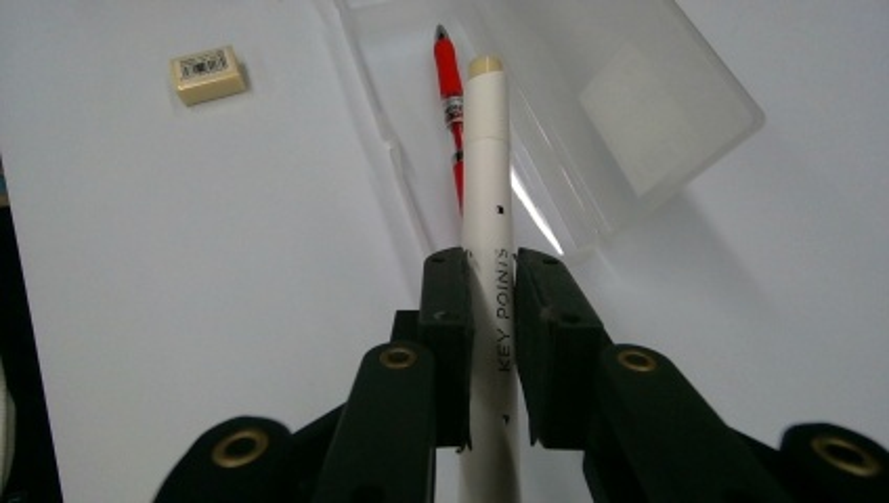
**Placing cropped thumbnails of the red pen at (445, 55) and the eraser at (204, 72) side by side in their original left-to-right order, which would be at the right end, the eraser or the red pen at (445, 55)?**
The red pen.

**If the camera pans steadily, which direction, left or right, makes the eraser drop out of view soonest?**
Right.

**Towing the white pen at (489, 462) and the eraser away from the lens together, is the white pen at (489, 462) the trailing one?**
Yes.

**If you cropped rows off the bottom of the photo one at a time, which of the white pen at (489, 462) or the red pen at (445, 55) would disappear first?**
The white pen.

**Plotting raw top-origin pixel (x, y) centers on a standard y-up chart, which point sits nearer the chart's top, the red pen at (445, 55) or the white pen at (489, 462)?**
The white pen.

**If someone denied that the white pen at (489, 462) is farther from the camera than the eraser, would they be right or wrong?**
Right.

